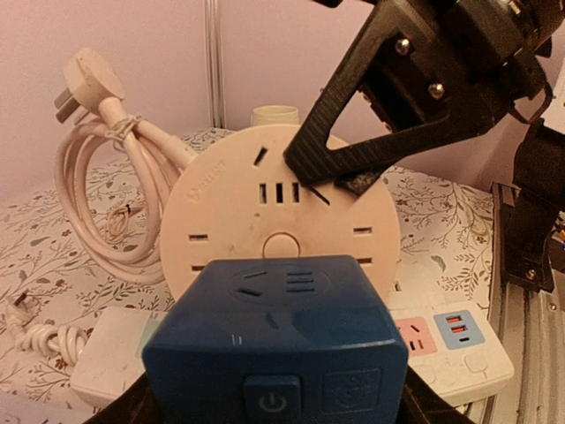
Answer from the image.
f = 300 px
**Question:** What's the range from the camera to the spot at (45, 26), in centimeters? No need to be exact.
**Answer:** 39 cm.

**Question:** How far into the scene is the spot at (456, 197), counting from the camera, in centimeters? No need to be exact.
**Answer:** 43 cm.

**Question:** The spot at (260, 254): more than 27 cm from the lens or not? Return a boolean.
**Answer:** False

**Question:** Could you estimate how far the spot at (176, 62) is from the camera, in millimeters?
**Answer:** 681 mm.

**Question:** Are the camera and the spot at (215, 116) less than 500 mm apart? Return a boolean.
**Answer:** False

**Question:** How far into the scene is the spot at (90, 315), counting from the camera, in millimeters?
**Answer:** 225 mm.

